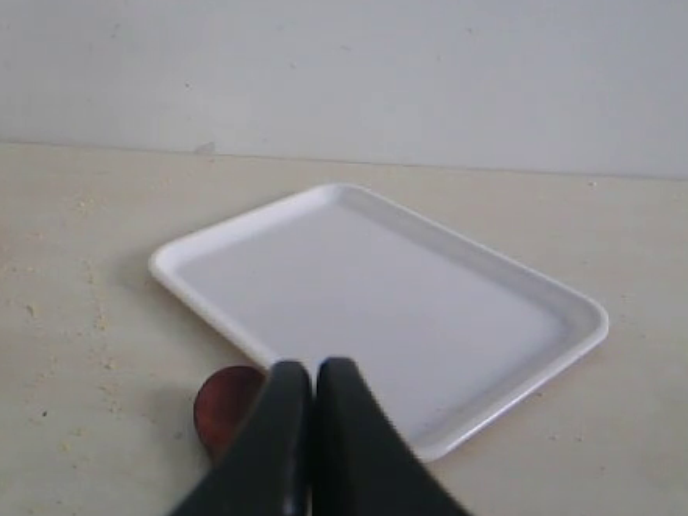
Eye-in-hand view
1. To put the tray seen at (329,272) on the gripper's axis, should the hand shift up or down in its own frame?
Down
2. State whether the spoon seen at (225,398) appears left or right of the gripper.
Left
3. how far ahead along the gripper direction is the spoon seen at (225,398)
233mm
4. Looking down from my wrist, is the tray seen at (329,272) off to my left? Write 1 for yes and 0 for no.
0
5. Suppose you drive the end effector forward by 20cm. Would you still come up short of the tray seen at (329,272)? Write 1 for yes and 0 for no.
1
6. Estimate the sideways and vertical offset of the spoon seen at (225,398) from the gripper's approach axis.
44mm to the left, then 155mm down
